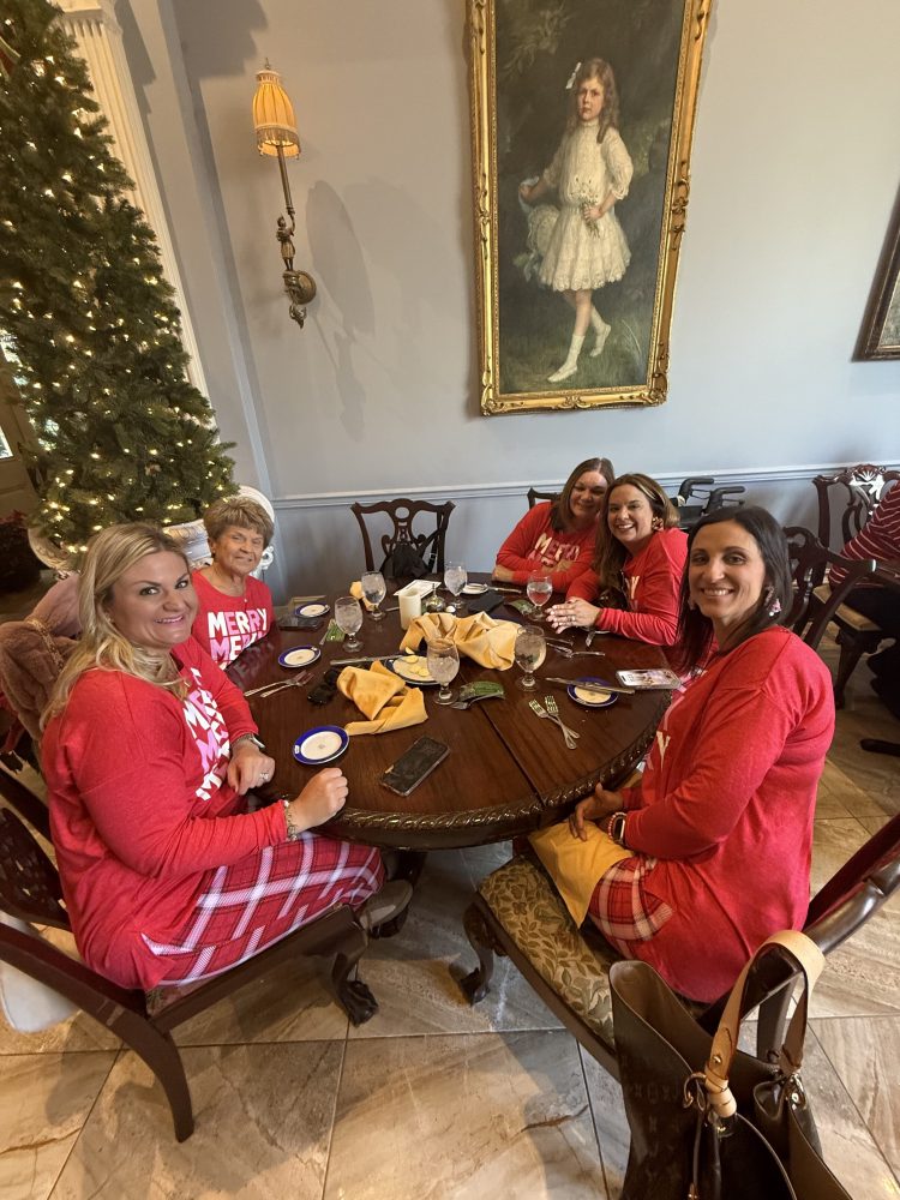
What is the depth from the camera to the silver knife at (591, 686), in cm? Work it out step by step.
Edges: (545, 677), (634, 691)
Actual size parallel to the image plane ≈ 25.6 cm
Apparent size = √((634 - 545)² + (691 - 677)²) = 90 px
Focal length ≈ 500 px
Distance = focal length · actual size / apparent size = 500 · 25.6 / 90 = 142.2 cm
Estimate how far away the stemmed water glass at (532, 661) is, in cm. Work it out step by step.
Edges: (529, 625), (529, 689)
Actual size parallel to the image plane ≈ 18.2 cm
Apparent size = 689 - 625 = 64 px
Distance = focal length · actual size / apparent size = 500 · 18.2 / 64 = 142.2 cm
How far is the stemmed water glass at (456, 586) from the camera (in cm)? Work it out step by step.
Edges: (455, 565), (455, 614)
Actual size parallel to the image plane ≈ 20.0 cm
Apparent size = 614 - 565 = 49 px
Distance = focal length · actual size / apparent size = 500 · 20.0 / 49 = 204.1 cm
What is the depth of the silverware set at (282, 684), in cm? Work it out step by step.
Edges: (245, 697), (311, 673)
Actual size parallel to the image plane ≈ 21.1 cm
Apparent size = √((311 - 245)² + (697 - 673)²) = 70 px
Distance = focal length · actual size / apparent size = 500 · 21.1 / 70 = 150.7 cm
